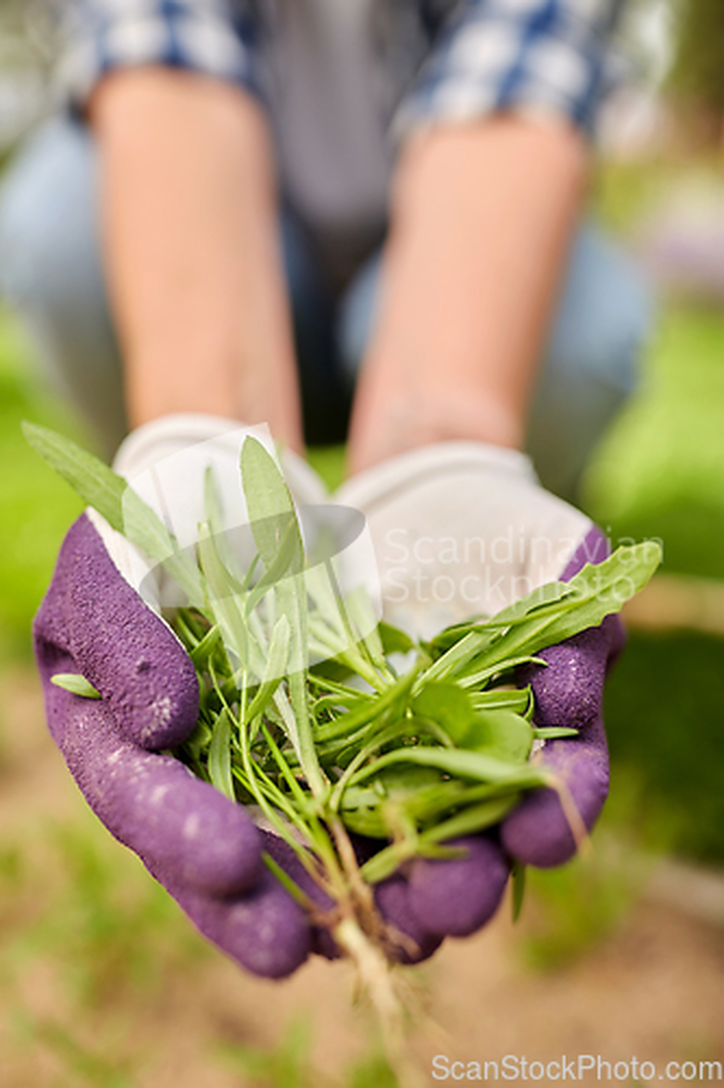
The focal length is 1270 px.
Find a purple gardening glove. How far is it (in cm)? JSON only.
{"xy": [161, 708], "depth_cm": 40.3}
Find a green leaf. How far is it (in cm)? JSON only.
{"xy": [285, 590], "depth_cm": 43.5}
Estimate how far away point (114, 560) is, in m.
0.459
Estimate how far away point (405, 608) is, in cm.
53.8
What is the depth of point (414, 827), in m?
0.390
